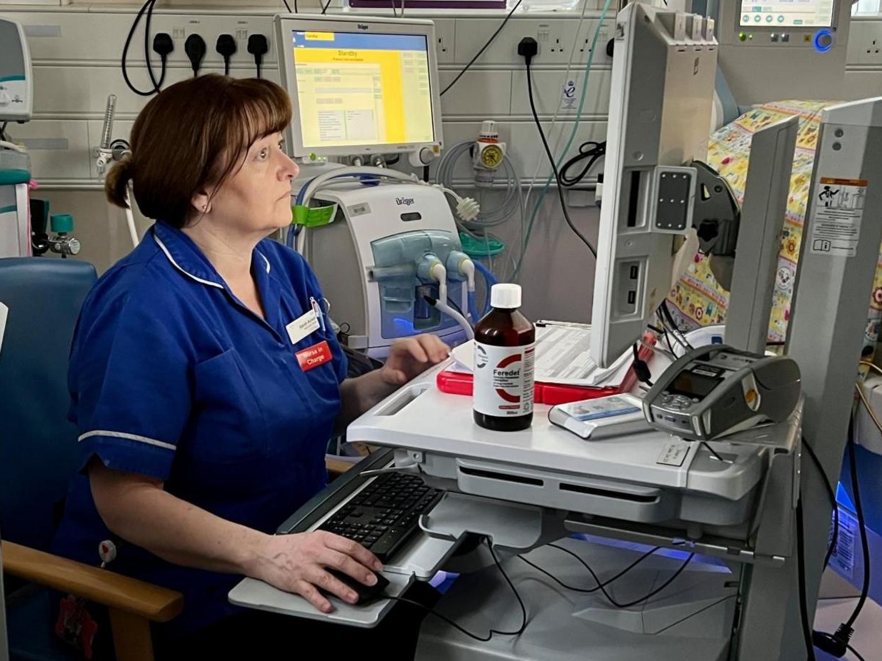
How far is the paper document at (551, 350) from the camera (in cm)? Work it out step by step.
Endpoints: (452, 348), (630, 364)
Physical size ≈ 22.7 cm
Size in pixels = √((630 - 452)² + (364 - 348)²) = 179 px
Focal length ≈ 1070 px
Depth = focal length · physical size / size in pixels = 1070 · 22.7 / 179 = 135.7 cm
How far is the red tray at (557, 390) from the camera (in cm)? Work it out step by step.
Endpoints: (440, 392), (653, 356)
Physical size ≈ 25.0 cm
Size in pixels = √((653 - 440)² + (392 - 356)²) = 216 px
Depth = focal length · physical size / size in pixels = 1070 · 25.0 / 216 = 123.8 cm
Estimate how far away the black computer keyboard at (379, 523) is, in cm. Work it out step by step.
Endpoints: (318, 528), (440, 495)
Physical size ≈ 15.6 cm
Size in pixels = √((440 - 318)² + (528 - 495)²) = 126 px
Depth = focal length · physical size / size in pixels = 1070 · 15.6 / 126 = 132.5 cm
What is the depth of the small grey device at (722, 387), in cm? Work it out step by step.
Endpoints: (642, 409), (799, 368)
Physical size ≈ 16.1 cm
Size in pixels = √((799 - 642)² + (409 - 368)²) = 162 px
Depth = focal length · physical size / size in pixels = 1070 · 16.1 / 162 = 106.3 cm
